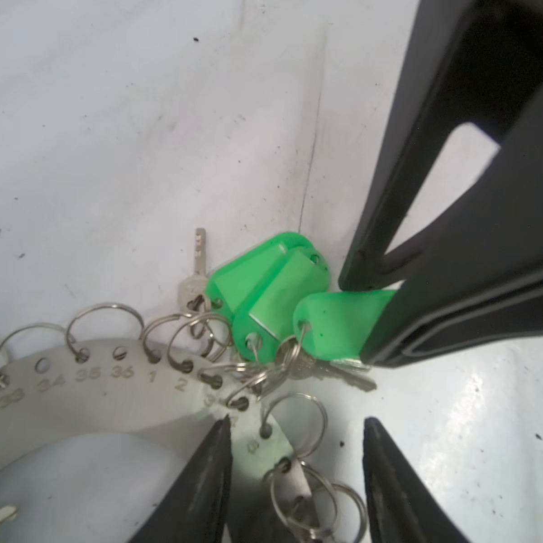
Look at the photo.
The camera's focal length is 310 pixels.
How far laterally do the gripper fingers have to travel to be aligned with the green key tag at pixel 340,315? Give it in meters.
0.015 m right
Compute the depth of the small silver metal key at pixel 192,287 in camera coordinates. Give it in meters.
~0.120 m
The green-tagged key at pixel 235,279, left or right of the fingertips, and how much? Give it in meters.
0.023 m left
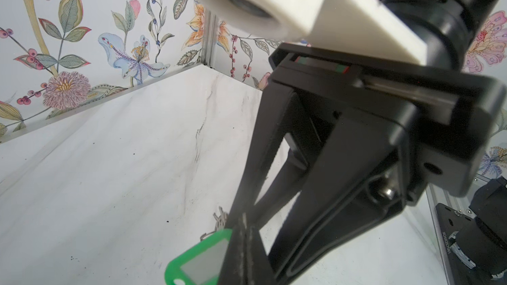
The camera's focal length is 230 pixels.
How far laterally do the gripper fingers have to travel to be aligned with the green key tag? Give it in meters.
0.017 m left
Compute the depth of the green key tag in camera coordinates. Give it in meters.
~0.115 m
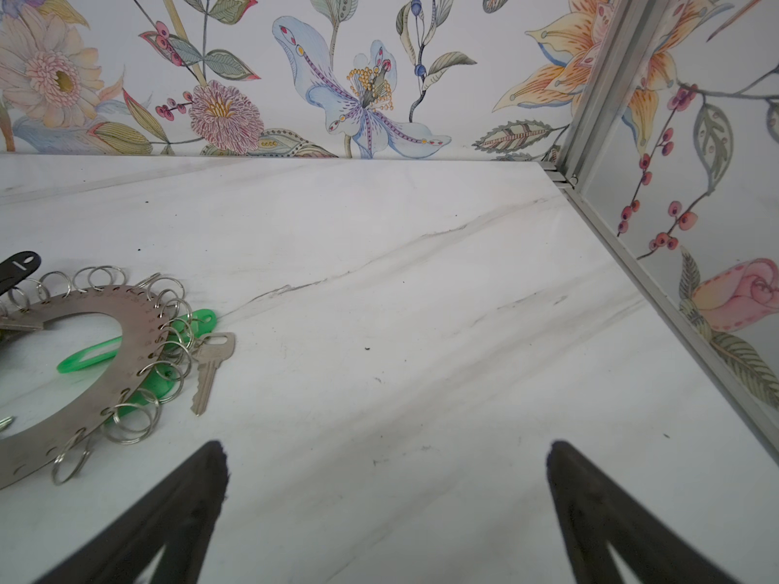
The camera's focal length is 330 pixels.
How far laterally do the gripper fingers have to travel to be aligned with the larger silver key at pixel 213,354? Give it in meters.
0.110 m left
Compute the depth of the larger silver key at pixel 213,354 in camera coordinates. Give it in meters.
~0.215 m
